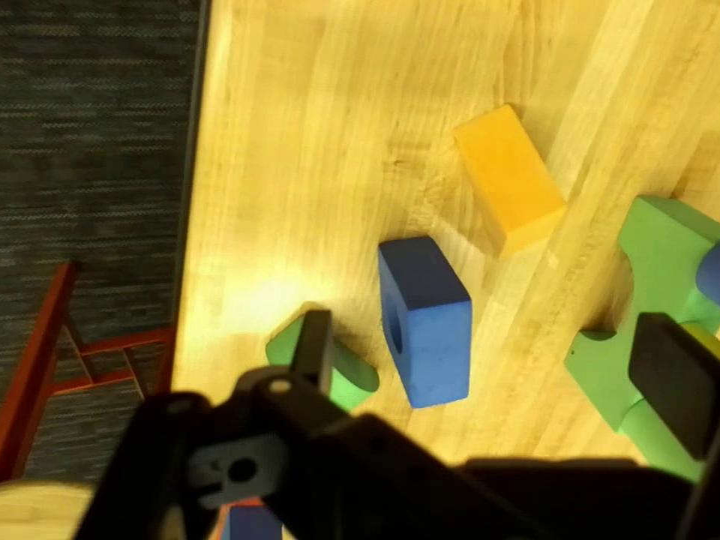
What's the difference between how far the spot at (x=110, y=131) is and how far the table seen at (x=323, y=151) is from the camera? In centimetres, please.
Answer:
about 90.3 centimetres
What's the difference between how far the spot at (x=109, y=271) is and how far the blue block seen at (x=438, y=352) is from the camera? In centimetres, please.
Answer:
about 108.9 centimetres
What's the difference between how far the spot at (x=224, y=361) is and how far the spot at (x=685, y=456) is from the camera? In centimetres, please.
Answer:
about 5.9 centimetres
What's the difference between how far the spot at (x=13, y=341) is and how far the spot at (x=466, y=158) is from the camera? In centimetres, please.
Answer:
about 112.0 centimetres
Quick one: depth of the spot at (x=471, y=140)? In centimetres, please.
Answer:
about 32.2 centimetres
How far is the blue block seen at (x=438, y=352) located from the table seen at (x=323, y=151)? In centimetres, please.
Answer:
about 13.3 centimetres
